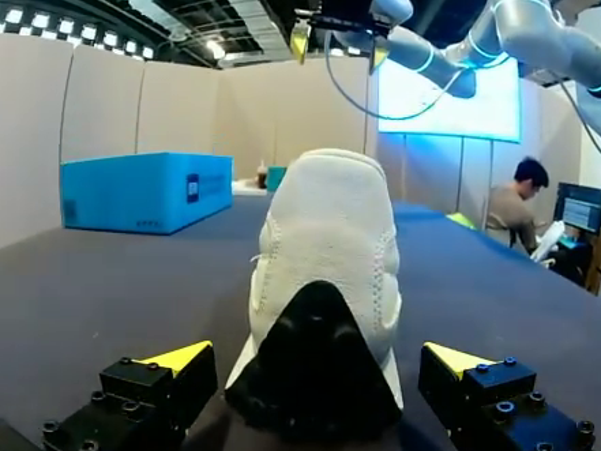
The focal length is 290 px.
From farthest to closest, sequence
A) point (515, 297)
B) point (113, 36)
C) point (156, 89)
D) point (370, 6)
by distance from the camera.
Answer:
point (113, 36) → point (156, 89) → point (370, 6) → point (515, 297)

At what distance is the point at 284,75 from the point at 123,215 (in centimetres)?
236.2

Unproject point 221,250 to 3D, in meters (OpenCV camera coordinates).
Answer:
(-0.112, 0.034, 0.396)

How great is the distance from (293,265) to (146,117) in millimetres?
2695

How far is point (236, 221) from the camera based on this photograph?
1.958 ft

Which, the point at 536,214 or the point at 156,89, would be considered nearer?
the point at 536,214

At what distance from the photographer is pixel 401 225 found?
2.037 ft

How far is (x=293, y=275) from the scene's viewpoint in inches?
3.80

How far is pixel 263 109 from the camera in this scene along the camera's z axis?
250.7cm

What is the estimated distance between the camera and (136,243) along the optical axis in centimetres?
40.3

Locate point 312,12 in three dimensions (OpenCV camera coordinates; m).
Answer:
(0.011, -0.294, 0.319)

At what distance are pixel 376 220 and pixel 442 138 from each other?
2.309 meters

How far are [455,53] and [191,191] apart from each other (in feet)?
2.405

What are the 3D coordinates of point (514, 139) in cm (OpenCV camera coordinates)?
(132.5, -56.1, 138.3)

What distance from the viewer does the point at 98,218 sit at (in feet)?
1.528

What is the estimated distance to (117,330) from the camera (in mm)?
177

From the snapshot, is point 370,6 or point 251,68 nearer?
point 370,6

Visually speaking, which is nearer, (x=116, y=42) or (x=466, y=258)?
(x=466, y=258)

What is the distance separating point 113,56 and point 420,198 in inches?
109.29

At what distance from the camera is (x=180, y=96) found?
236.9cm

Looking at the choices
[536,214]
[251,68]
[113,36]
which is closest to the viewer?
[536,214]

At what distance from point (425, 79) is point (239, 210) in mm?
1732

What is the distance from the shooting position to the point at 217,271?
1.028 ft
